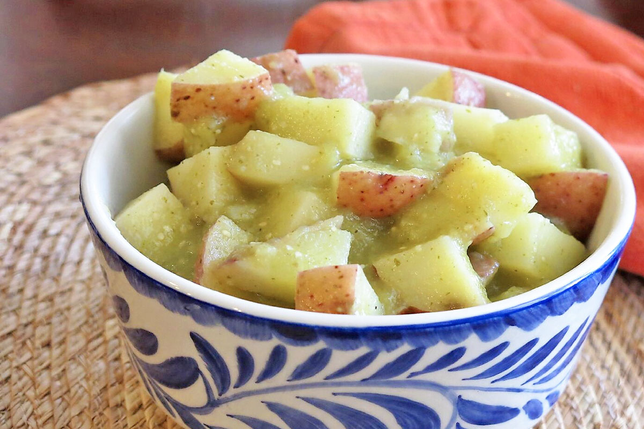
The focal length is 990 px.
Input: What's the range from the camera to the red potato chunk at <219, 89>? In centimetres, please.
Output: 28.5 centimetres
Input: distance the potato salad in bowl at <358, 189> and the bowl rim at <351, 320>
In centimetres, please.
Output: 5.2 centimetres
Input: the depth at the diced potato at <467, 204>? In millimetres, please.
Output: 266 millimetres
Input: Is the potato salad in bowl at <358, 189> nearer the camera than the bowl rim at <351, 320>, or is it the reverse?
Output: The bowl rim
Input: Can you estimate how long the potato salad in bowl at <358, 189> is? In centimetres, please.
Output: 12.9 centimetres
